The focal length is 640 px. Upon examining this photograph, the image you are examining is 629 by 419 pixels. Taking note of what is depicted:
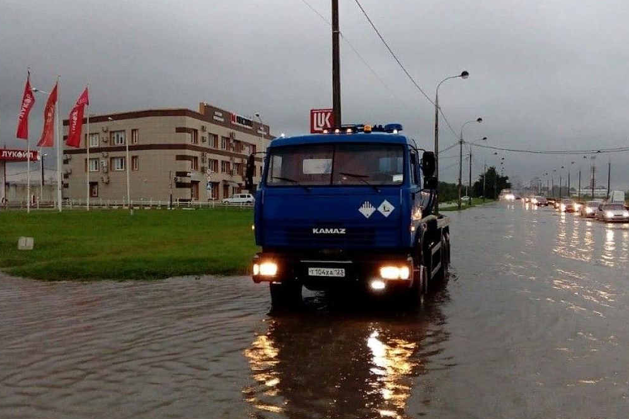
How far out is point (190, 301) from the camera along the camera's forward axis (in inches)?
424

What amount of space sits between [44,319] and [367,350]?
16.1 feet

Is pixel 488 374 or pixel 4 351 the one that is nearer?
pixel 488 374

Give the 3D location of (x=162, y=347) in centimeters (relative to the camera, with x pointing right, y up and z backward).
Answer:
(-177, -161, -752)

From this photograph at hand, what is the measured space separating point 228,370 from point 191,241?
651 inches

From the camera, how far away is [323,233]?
9103mm

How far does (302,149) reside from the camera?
957cm

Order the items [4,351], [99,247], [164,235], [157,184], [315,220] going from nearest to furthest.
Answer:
1. [4,351]
2. [315,220]
3. [99,247]
4. [164,235]
5. [157,184]

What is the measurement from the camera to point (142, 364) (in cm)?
673

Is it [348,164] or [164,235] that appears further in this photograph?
[164,235]

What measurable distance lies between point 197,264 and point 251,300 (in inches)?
189

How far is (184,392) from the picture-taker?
5696mm

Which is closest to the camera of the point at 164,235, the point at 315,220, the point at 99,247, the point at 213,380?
the point at 213,380

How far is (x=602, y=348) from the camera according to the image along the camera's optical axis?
7.17 m

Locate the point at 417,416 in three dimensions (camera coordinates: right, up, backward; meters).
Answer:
(0.81, -1.62, -4.99)

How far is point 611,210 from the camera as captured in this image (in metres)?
44.3

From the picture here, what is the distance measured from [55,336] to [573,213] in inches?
2369

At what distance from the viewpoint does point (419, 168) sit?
10.3 metres

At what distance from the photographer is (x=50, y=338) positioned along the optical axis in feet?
26.4

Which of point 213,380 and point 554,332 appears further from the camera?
point 554,332

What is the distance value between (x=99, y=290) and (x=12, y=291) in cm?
160

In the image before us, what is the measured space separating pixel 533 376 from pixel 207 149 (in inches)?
2916

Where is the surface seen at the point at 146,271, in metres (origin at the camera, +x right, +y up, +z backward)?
(-3.71, -1.38, -14.30)
